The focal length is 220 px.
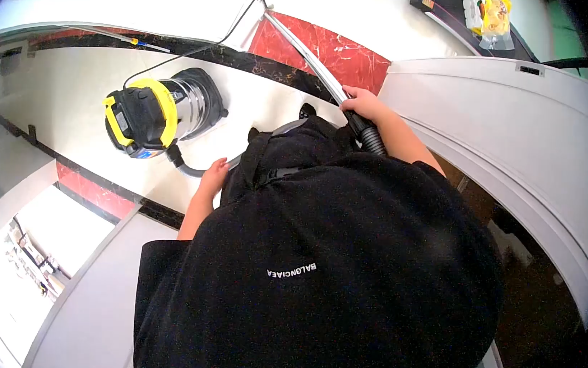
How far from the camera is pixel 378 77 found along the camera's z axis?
112.5cm

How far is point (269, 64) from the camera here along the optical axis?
43.03 inches

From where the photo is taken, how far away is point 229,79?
1148 millimetres

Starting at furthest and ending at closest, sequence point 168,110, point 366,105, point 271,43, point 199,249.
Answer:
point 271,43 > point 168,110 > point 366,105 > point 199,249

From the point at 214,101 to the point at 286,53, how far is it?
0.476 meters

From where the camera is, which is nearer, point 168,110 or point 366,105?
point 366,105

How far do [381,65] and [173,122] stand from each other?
1.144m

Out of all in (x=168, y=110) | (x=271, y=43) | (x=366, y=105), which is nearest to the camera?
(x=366, y=105)

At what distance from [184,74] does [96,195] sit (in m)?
1.613

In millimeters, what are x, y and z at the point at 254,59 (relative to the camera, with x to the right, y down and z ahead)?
(-209, -699, 1079)

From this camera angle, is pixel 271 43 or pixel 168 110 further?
pixel 271 43

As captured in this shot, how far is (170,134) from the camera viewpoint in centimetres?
76.8

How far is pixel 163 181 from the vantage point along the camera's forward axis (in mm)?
1511

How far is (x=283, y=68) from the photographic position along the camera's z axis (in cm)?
110.9

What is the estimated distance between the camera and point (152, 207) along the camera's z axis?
153.6cm

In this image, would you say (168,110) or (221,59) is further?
(221,59)

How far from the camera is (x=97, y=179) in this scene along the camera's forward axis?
144.8cm

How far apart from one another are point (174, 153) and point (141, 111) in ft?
0.956

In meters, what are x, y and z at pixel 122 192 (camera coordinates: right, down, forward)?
(-1.461, 0.058, 1.459)

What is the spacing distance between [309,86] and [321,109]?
15.4cm

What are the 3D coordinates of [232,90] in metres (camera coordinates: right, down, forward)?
(-0.353, -0.554, 1.181)

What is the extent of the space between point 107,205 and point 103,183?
0.726 feet

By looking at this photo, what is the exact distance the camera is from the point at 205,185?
1.723 feet
